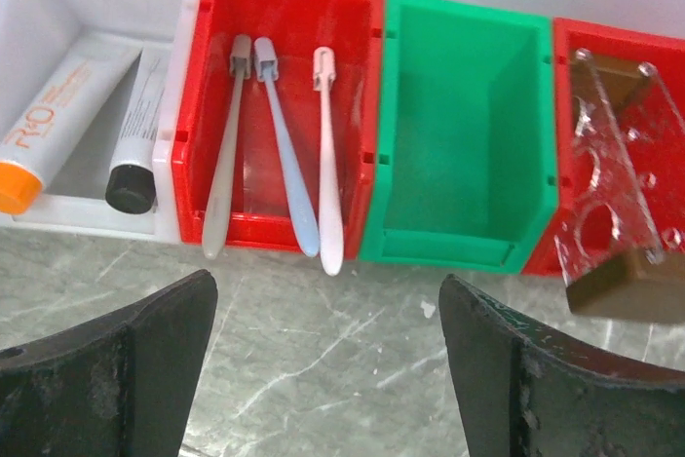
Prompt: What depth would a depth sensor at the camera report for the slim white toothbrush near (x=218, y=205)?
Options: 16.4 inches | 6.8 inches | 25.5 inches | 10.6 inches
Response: 10.6 inches

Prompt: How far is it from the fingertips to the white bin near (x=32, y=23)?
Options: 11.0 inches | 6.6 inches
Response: 11.0 inches

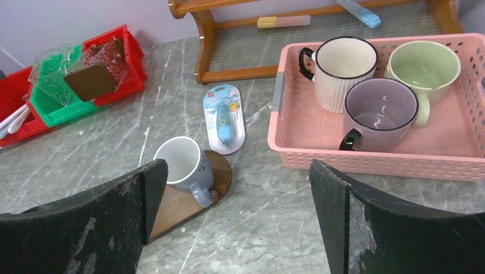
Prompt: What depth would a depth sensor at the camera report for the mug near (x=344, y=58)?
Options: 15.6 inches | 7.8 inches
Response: 15.6 inches

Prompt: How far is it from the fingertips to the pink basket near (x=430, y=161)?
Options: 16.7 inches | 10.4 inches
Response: 10.4 inches

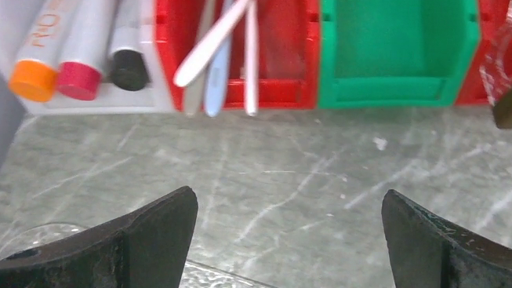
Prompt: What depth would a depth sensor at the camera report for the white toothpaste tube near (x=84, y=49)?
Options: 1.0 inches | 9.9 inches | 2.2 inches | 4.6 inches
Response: 9.9 inches

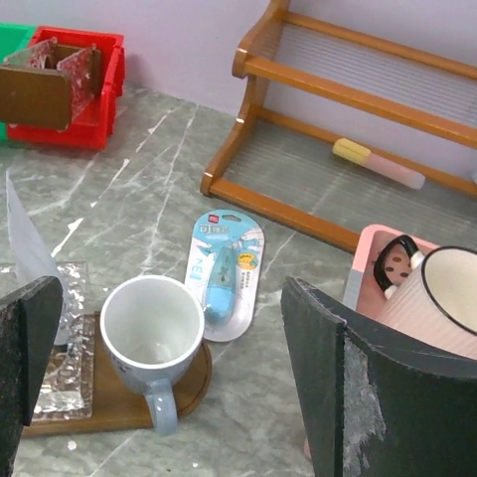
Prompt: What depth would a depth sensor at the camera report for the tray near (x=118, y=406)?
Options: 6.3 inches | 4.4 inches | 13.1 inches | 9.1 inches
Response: 13.1 inches

